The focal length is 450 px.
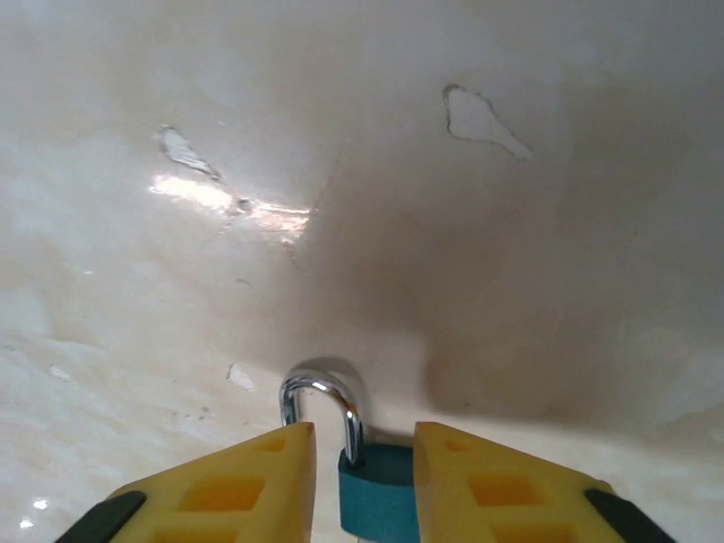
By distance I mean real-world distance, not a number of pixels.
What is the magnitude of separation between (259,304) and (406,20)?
0.060m

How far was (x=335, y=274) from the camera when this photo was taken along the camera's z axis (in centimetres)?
8.7

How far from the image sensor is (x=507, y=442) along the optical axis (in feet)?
0.327

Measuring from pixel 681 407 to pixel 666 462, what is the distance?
0.052ft

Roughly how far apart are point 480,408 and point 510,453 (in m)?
0.021

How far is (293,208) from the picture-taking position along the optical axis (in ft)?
0.268

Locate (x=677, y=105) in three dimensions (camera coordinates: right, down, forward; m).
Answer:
(0.044, -0.024, 0.062)

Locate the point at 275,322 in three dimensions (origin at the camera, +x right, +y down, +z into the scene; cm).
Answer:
(-1.9, 1.0, 9.6)

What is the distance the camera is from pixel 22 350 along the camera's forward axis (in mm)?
118

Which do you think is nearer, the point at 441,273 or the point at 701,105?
the point at 701,105

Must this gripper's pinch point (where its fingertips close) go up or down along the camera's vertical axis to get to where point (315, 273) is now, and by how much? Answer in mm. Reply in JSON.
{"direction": "up", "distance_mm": 36}

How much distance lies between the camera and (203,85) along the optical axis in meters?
0.074

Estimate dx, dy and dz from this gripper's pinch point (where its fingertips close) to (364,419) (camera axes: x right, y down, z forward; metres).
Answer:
(0.000, -0.002, 0.011)

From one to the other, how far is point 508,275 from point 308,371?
49 millimetres

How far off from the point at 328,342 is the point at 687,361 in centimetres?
6.9

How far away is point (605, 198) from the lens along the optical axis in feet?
0.230

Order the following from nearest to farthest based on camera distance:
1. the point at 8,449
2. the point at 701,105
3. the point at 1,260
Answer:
the point at 701,105, the point at 1,260, the point at 8,449

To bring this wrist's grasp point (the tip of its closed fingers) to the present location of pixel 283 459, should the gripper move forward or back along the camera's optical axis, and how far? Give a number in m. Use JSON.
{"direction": "back", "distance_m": 0.020}

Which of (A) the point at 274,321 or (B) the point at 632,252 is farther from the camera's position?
(A) the point at 274,321

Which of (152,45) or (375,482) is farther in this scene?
(375,482)

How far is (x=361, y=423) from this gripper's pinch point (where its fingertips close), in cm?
1.2

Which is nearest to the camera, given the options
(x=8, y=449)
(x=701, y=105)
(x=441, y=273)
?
(x=701, y=105)

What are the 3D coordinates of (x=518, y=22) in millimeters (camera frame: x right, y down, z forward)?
(22, -35, 61)

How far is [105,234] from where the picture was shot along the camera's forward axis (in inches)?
3.66

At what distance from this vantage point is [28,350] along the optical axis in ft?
0.384

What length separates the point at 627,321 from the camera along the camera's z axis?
8.0 cm
